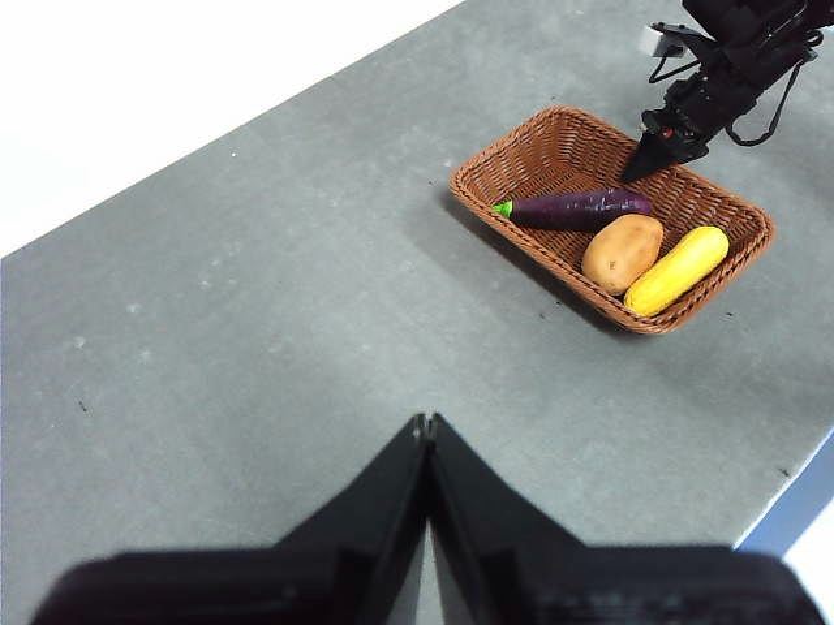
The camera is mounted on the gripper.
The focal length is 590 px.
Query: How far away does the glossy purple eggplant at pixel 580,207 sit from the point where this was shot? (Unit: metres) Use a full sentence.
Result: The glossy purple eggplant at pixel 580,207 is at a depth of 0.628 metres.
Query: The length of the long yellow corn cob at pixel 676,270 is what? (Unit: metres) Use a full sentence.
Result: The actual length of the long yellow corn cob at pixel 676,270 is close to 0.116 metres.
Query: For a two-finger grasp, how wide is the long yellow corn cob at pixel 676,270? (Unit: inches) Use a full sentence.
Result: For the long yellow corn cob at pixel 676,270, the width is 1.5 inches.
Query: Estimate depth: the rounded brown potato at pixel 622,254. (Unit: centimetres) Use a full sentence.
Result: The rounded brown potato at pixel 622,254 appears at a camera distance of 56.7 centimetres.
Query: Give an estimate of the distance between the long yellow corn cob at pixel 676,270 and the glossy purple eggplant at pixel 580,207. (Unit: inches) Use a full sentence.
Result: The segment joining the long yellow corn cob at pixel 676,270 and the glossy purple eggplant at pixel 580,207 has a length of 5.0 inches.
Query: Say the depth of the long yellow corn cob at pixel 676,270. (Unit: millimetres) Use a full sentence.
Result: From where the picture was taken, the long yellow corn cob at pixel 676,270 is about 550 millimetres away.
